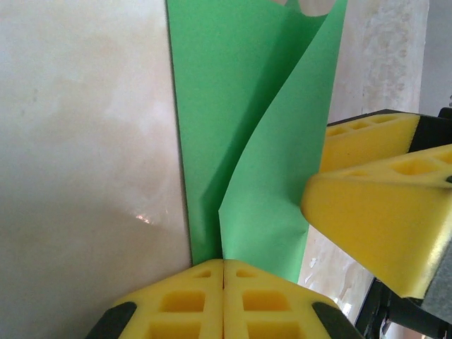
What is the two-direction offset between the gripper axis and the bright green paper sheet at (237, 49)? You'd move 0.4 centimetres to the right and 6.8 centimetres up.
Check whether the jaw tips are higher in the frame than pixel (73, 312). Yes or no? Yes.
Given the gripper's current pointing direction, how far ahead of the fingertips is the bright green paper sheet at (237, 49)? Estimated 2.4 centimetres.
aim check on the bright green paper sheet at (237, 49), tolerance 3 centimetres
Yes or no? No.
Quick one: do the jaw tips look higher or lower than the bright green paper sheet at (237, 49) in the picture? The jaw tips are lower in the picture.
